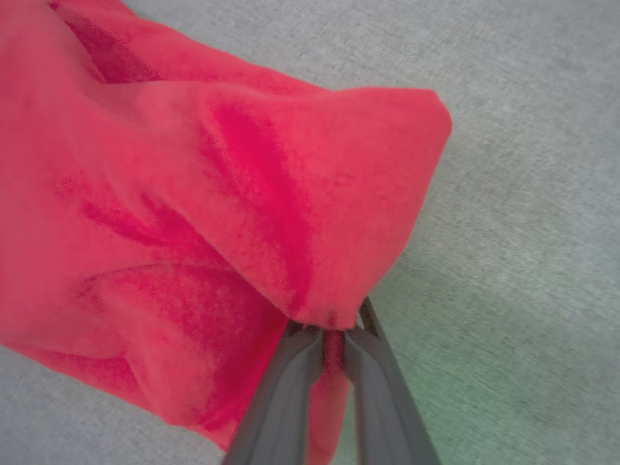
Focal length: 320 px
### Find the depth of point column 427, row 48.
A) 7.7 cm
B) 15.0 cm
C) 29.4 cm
B

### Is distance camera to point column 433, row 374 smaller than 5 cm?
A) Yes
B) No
B

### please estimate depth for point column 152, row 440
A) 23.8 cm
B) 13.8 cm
B

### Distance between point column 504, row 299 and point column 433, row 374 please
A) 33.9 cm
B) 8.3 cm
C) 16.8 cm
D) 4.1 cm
D

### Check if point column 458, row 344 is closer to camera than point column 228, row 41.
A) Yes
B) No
A

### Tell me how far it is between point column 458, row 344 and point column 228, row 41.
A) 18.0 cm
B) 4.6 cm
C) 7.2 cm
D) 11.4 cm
A

